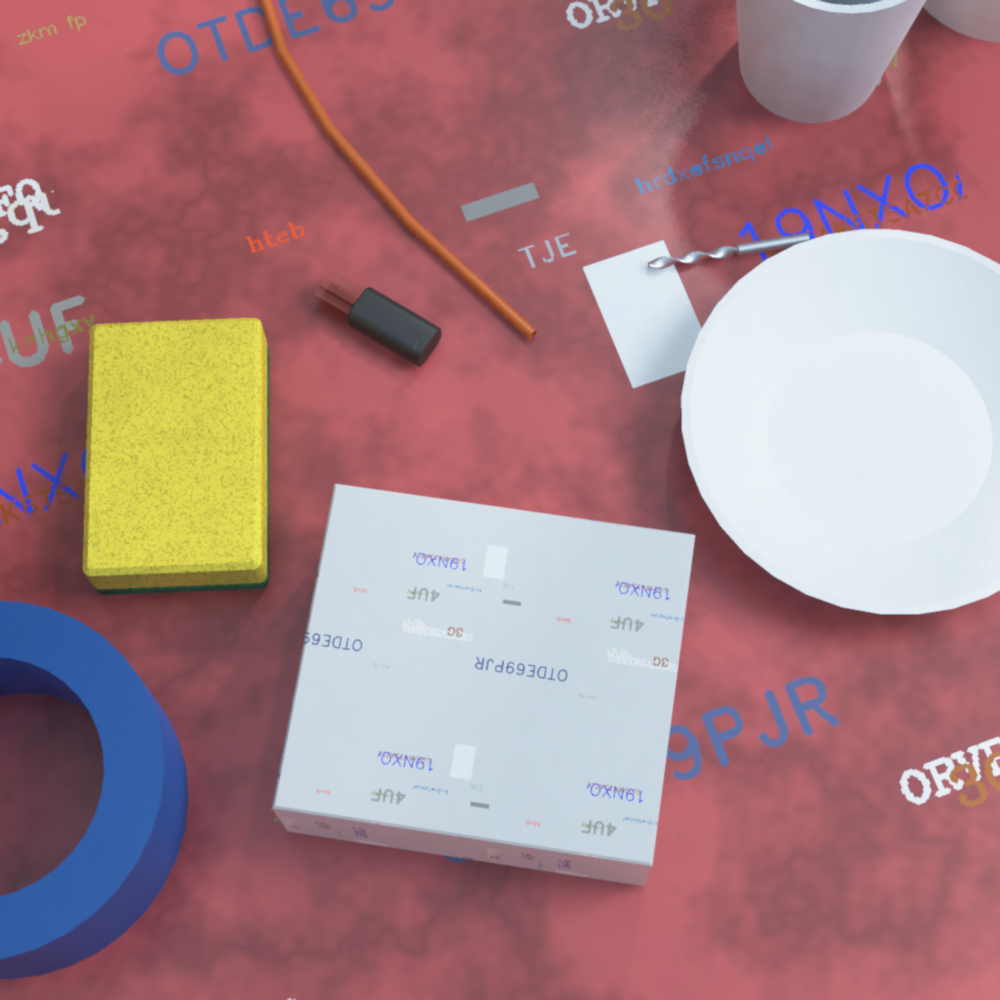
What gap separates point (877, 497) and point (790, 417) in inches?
1.62

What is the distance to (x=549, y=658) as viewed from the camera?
0.641 metres

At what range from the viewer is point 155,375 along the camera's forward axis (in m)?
0.694

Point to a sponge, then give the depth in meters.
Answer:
(177, 457), 0.684 meters

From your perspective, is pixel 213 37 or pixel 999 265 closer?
pixel 999 265

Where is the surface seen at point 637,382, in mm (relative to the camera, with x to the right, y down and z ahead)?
(49, -42, 718)

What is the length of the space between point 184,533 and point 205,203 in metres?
0.138

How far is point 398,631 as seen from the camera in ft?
2.115

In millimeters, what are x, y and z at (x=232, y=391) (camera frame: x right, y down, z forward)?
(-91, -37, 692)

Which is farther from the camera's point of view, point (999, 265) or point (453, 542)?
point (999, 265)

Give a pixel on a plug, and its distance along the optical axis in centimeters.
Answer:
(379,318), 71.5 centimeters

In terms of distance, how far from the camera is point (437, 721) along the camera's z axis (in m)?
0.635

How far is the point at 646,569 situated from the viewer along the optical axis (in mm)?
650

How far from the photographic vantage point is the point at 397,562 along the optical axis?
65.2 centimetres

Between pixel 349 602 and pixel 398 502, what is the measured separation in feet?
0.121

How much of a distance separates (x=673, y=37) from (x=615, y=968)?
13.58 inches

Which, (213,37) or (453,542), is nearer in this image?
(453,542)

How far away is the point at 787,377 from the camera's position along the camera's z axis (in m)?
0.714

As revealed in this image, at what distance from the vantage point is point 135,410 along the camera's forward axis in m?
0.690
